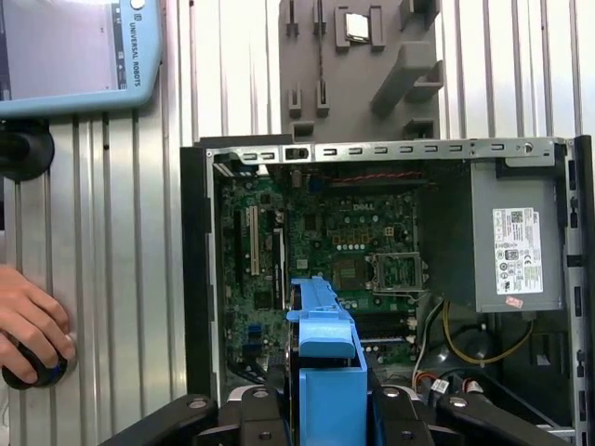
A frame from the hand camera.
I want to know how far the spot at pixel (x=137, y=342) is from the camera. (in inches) 19.1 in
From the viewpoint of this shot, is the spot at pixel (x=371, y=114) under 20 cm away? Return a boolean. False
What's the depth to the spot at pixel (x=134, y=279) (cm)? 48.7 cm
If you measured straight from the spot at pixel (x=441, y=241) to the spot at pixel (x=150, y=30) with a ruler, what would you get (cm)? 43.4 cm
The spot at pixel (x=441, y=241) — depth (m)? 0.405 m
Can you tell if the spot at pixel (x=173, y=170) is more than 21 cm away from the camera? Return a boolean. True
